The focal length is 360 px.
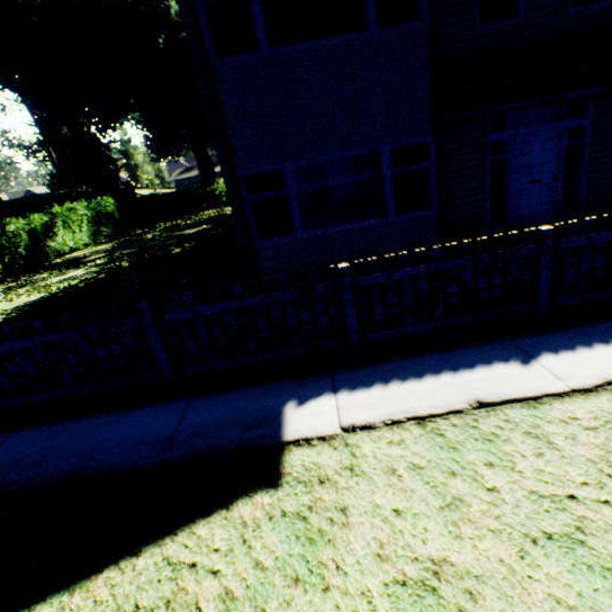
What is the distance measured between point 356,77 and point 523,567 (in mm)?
7657

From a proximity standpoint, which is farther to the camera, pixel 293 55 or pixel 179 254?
pixel 179 254

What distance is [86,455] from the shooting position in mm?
3927

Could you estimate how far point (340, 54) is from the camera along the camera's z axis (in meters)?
6.73

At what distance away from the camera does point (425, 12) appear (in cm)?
649

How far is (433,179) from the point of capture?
300 inches

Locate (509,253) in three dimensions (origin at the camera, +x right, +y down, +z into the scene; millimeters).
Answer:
(2536, -654, 4365)

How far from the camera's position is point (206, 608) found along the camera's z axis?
2.30 meters

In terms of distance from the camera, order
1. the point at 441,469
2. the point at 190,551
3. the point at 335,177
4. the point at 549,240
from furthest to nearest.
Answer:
the point at 335,177, the point at 549,240, the point at 441,469, the point at 190,551

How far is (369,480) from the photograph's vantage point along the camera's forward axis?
2903mm

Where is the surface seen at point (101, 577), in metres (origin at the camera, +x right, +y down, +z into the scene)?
(-1.43, 1.91, 2.63)

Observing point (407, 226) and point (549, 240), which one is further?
point (407, 226)

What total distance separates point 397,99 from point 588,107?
4993 mm

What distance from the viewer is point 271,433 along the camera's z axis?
365cm

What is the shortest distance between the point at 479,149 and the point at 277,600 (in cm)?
943

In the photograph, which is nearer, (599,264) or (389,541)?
(389,541)

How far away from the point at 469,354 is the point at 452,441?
1447 millimetres

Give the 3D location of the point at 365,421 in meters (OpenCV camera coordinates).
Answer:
(0.60, 1.13, 3.55)

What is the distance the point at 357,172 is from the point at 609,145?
36.2ft

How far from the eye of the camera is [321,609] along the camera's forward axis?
2161 mm

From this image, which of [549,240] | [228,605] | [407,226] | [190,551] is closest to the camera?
[228,605]

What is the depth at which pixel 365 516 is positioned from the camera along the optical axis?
263 cm

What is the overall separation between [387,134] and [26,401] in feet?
24.8
